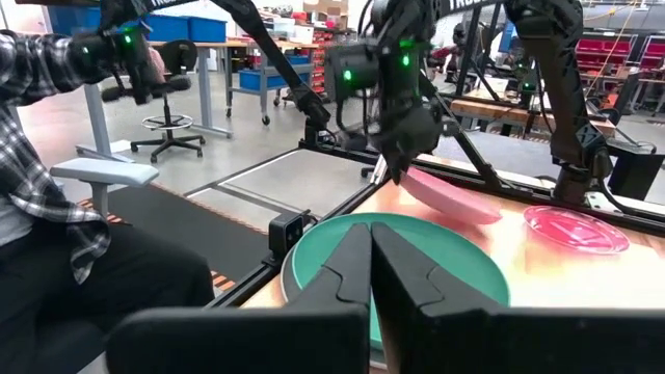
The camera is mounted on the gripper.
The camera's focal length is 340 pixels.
**Question:** How far does the plate tilts near (x=416, y=185) lie from the point of view of this shot? A rough figure will do. Tell me briefly.
**Answer:** Around 0.54 m.

**Question:** What's nearer the camera in this picture, the spot at pixel (x=535, y=232) or the spot at pixel (x=264, y=209)? Tell me briefly.
**Answer:** Looks like the spot at pixel (x=535, y=232).

**Question:** I want to know how far the spot at pixel (x=356, y=87) is from the camera. A rough figure will do. Tell me briefly.
**Answer:** 0.43 m or so.

**Question:** Camera-to-spot at pixel (x=464, y=274) range? A rough figure will do. Tell me briefly.
**Answer:** About 0.43 m.

**Question:** Calculate the distance from the spot at pixel (x=535, y=232) to the plate tilts near (x=416, y=185). A rough figure will do. Tell me briefly.
**Answer:** I get 0.25 m.

**Question:** What's the distance to the spot at pixel (x=572, y=155) from the camera position? A rough figure will do. Tell me briefly.
**Answer:** I'd say 0.62 m.

**Question:** In three-dimensional space, how far apart are the spot at pixel (x=356, y=87) and the spot at pixel (x=264, y=209)? A rough figure will do. Tell me briefly.
**Answer:** They're about 2.20 m apart.

**Question:** distance camera the spot at pixel (x=179, y=186)
A rough figure will do. Tell me briefly.
**Answer:** 2.83 m, roughly.

